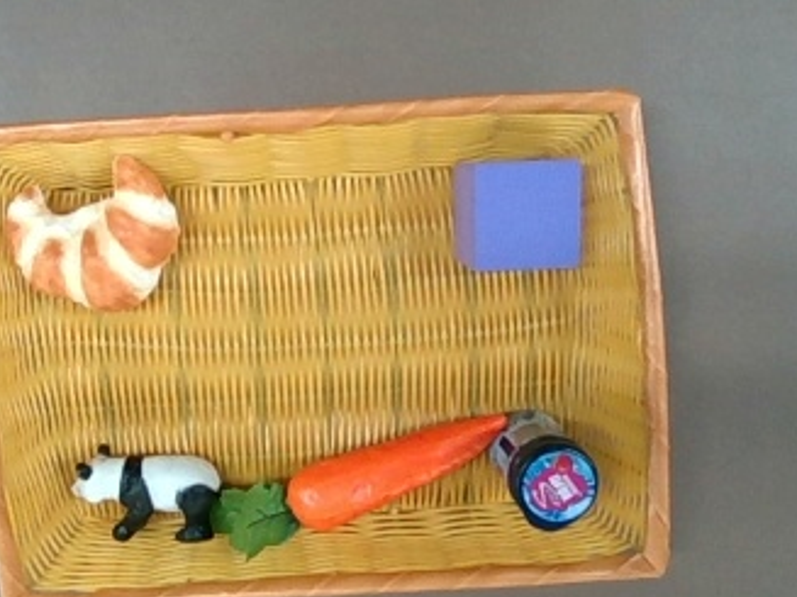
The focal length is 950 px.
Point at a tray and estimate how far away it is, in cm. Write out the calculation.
Location: (308, 123)
Opposite edges: (293, 110), (324, 596)
Size in the image = sqrt((324 - 293)^2 + (596 - 110)^2) = 487 px
Actual size ≈ 28.0 cm
Distance from the camera = focal length * actual size / size in the image = 950 * 28.0 / 487 = 54.6 cm
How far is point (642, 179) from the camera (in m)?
0.53
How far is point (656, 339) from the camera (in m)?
0.54
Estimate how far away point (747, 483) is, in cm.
61.5
